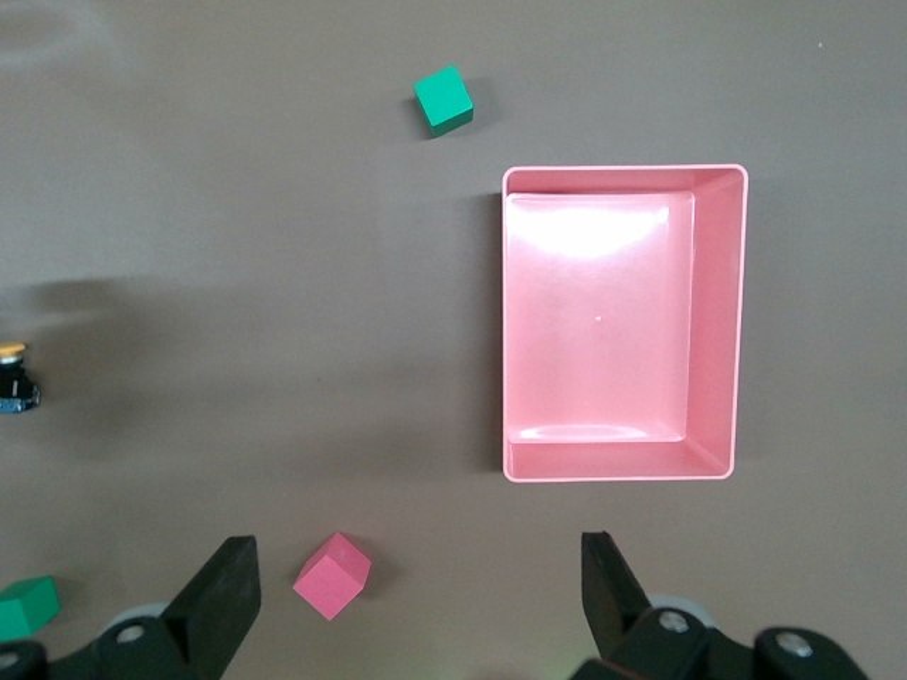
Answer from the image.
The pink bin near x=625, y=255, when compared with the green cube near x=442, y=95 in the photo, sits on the right.
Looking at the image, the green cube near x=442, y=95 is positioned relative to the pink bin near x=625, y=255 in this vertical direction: up.
